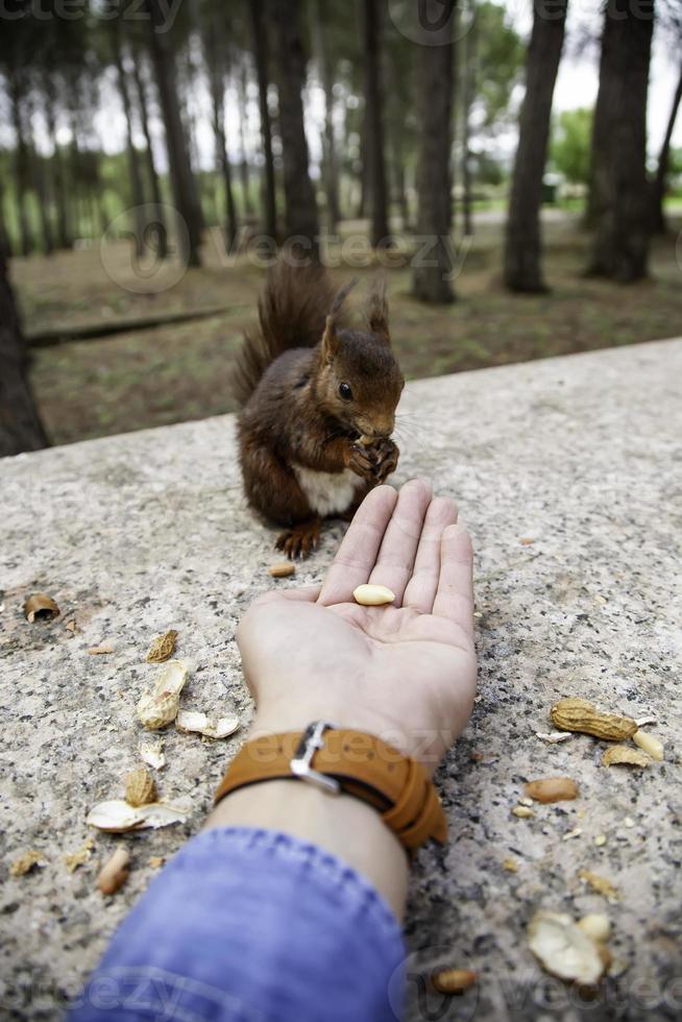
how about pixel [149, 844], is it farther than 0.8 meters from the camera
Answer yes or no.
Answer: no
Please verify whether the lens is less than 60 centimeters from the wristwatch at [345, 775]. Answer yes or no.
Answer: yes
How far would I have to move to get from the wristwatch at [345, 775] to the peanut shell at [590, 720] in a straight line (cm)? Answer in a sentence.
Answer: The estimated distance from the peanut shell at [590, 720] to the wristwatch at [345, 775] is 12.4 centimeters.
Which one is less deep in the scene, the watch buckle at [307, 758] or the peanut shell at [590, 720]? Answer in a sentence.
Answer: Weighing the watch buckle at [307, 758] against the peanut shell at [590, 720] for camera distance, the nearer is the watch buckle.
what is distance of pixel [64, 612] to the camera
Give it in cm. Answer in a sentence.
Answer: Relative to the camera, pixel [64, 612] sits at a depth of 47.1 centimeters.
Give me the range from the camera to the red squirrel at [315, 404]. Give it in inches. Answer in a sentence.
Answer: Along the camera's viewing axis, the red squirrel at [315, 404] is 19.3 inches out.
